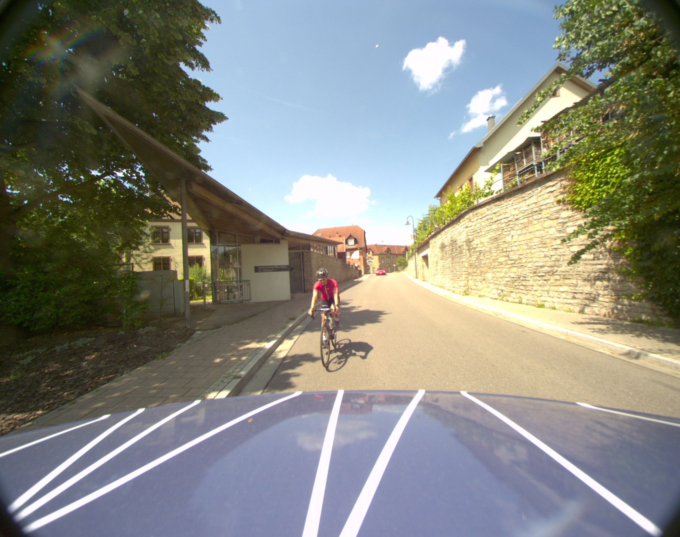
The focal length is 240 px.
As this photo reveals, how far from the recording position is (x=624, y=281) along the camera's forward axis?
5363 mm

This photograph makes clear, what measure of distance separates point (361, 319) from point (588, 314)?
595 cm

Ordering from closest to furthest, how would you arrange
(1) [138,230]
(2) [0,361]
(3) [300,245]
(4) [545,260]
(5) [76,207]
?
(2) [0,361] → (4) [545,260] → (5) [76,207] → (1) [138,230] → (3) [300,245]

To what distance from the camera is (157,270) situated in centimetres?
2860

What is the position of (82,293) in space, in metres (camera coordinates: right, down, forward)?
(-6.52, 0.55, 6.02)

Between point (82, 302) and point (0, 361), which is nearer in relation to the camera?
point (0, 361)

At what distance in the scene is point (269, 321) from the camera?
25.4 feet

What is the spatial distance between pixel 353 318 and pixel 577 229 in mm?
6737

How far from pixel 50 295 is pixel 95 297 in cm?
75

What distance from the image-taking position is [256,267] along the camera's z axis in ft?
39.3

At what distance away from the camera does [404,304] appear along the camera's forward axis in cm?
1088

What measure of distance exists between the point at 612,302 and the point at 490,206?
510 centimetres

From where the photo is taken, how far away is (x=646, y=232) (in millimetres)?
4052

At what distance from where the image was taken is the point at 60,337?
6190 mm

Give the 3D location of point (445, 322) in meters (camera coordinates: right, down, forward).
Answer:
(3.15, 1.54, 7.20)

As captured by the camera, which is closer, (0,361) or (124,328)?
(0,361)

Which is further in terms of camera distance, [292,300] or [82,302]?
[292,300]

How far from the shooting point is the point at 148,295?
8400 mm

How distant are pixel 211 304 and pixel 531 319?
1270cm

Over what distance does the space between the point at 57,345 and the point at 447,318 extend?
1010 cm

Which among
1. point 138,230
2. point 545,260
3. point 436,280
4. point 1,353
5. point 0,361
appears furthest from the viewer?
point 436,280

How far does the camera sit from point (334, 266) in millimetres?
22475

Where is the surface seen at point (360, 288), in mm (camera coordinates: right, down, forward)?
(1580, 1382, 19276)
